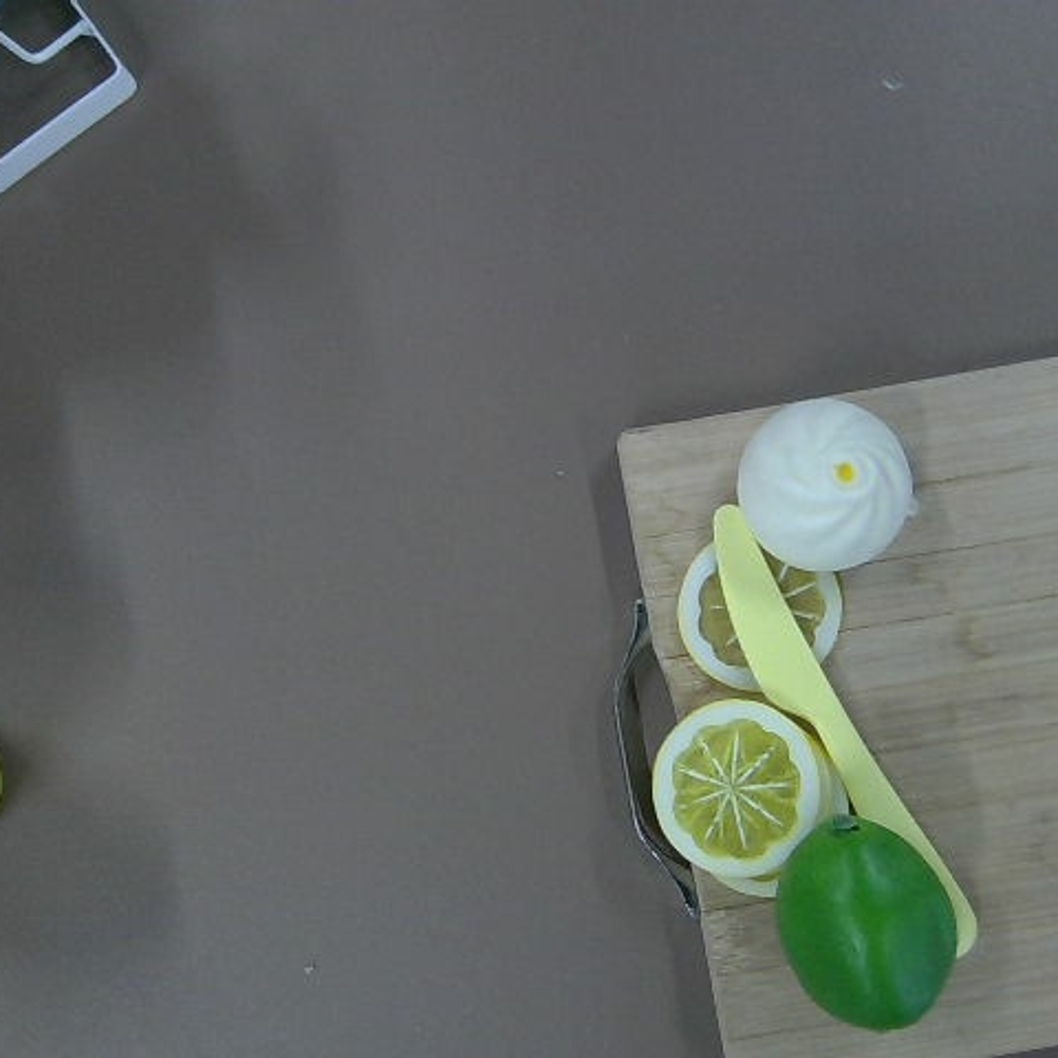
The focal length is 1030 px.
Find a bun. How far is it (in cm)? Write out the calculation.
Pixel: (827, 479)
Opposite edges: (763, 424), (886, 547)
Apparent size = √((886 − 763)² + (547 − 424)²) = 174 px
True size ≈ 5.8 cm
Depth = focal length × true size / apparent size = 1030 × 5.8 / 174 = 34.3 cm
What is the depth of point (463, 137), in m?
0.403
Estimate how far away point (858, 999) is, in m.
0.312
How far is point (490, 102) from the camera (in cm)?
40.4
